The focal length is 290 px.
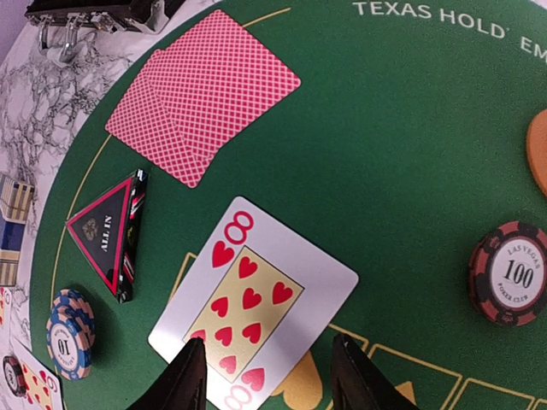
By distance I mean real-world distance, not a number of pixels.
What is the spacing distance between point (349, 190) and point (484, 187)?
59mm

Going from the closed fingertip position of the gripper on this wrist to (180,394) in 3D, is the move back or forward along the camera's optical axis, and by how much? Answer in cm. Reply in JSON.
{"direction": "back", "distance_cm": 3.0}

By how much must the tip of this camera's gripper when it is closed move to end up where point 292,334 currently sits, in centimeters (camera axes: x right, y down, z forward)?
(1.0, 0.2, 1.8)

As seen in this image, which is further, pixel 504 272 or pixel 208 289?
pixel 208 289

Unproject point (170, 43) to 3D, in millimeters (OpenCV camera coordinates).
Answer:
(-63, -104, 166)

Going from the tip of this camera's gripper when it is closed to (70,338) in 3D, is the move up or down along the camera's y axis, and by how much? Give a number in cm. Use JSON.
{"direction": "down", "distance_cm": 2.2}

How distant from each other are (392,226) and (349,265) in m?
0.023

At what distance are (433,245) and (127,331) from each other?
0.153m

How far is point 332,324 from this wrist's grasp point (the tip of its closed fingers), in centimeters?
2.9

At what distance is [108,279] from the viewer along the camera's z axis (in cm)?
13.2

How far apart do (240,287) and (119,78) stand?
166 mm

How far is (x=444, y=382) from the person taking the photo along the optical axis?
0.089m

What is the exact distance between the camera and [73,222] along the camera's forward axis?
0.148 m

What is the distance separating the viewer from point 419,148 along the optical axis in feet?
0.361

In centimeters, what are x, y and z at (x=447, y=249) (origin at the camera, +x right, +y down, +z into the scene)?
(7.1, 1.8, 10.0)

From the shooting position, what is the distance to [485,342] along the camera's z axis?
0.284ft

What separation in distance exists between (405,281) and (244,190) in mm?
78

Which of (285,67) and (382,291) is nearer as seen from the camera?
(382,291)

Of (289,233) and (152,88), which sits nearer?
(289,233)

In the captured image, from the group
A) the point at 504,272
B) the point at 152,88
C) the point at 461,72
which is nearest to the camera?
the point at 504,272

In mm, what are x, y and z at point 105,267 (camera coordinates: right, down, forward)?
(-83, 34, 134)

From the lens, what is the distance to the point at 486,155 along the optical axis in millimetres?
100

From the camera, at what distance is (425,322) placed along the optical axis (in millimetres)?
97

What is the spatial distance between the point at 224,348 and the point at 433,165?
0.389 ft

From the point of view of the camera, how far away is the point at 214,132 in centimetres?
14.0

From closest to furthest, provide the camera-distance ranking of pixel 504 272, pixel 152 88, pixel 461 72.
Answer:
pixel 504 272 → pixel 461 72 → pixel 152 88

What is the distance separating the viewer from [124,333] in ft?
0.445
